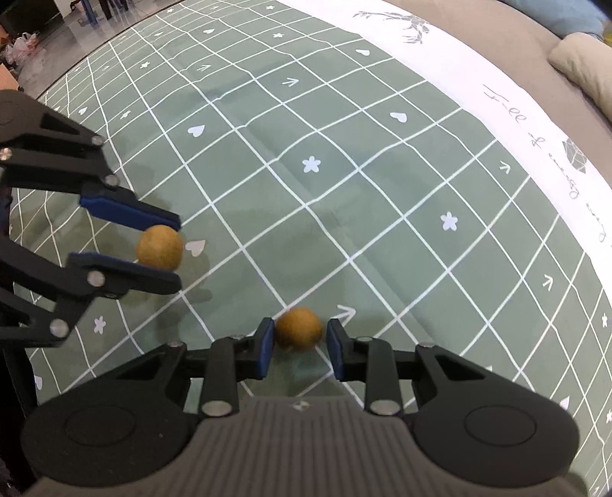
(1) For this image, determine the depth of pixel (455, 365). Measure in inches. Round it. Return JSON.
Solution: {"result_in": 3}
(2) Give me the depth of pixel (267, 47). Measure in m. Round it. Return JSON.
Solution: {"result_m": 0.26}
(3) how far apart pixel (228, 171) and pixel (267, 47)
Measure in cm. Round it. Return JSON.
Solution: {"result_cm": 18}
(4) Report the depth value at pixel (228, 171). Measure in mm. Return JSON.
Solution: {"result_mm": 205}
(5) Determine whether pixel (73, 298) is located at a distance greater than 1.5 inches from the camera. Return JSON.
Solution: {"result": true}
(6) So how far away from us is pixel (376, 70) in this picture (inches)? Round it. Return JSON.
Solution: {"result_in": 9}
